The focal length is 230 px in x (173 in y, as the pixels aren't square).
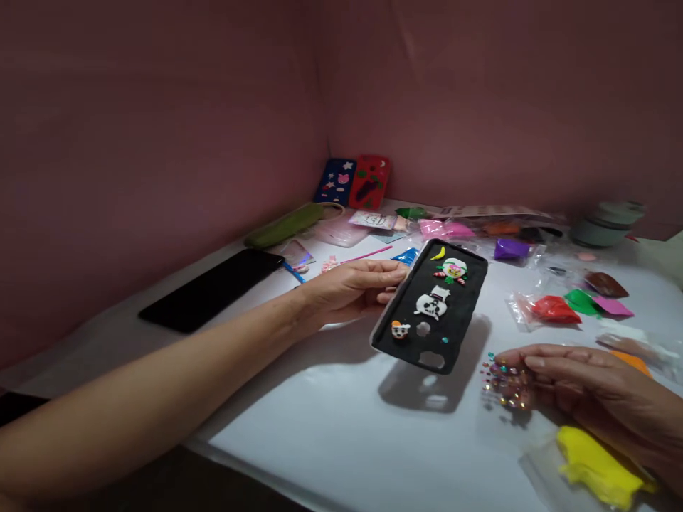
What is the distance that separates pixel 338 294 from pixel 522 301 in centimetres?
23.9

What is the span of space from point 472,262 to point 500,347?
13.2 centimetres

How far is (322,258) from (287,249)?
0.247 ft

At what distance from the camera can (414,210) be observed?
41.3cm

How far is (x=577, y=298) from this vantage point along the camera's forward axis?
25.1cm

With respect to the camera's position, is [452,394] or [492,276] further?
[492,276]

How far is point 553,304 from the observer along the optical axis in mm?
237

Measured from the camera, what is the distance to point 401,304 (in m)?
0.198

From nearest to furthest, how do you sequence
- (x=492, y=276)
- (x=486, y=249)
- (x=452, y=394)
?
1. (x=452, y=394)
2. (x=492, y=276)
3. (x=486, y=249)

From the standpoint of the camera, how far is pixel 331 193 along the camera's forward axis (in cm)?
55.5

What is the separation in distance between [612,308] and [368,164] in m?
0.545

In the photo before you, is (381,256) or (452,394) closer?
(452,394)

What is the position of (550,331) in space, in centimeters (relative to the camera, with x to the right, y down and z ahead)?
(24.9, 12.2, 22.5)

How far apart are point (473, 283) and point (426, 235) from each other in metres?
0.212

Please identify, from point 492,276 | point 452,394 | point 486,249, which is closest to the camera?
point 452,394

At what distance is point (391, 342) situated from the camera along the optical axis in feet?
0.603

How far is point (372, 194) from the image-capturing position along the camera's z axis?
51.6cm

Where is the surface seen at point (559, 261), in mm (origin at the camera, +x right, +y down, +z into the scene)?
(373, 12, 318)

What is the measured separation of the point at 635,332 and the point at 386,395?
28.4cm

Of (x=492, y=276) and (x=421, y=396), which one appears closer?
(x=421, y=396)

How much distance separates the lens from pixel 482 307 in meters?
0.264

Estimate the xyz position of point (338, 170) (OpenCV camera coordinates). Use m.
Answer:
(-0.005, -0.276, 0.563)

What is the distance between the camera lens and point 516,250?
323 millimetres
